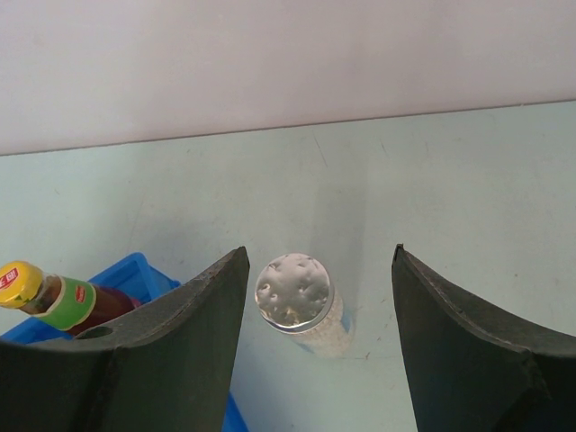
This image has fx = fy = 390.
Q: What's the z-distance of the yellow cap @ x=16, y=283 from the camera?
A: roughly 28.8 cm
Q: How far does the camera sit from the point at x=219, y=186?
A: roughly 53.5 cm
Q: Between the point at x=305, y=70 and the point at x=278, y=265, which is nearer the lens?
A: the point at x=278, y=265
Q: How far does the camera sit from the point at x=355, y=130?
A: roughly 52.1 cm
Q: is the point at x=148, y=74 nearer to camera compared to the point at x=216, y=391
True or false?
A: false
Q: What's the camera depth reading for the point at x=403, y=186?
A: roughly 46.5 cm
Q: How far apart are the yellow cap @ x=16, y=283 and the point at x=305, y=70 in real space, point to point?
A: roughly 35.9 cm
